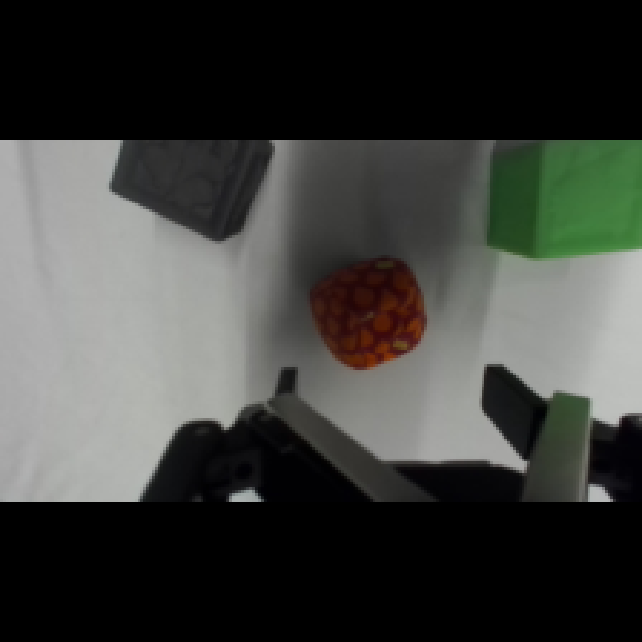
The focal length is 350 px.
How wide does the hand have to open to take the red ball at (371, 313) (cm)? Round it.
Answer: The red ball at (371, 313): about 6 cm.
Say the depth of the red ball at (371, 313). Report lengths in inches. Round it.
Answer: Its depth is about 7 in.
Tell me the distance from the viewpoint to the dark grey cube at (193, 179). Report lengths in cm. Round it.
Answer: About 16 cm.
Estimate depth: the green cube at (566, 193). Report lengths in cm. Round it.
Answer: It's about 17 cm away.
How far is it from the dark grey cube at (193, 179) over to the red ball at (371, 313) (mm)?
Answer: Roughly 110 mm in a straight line.
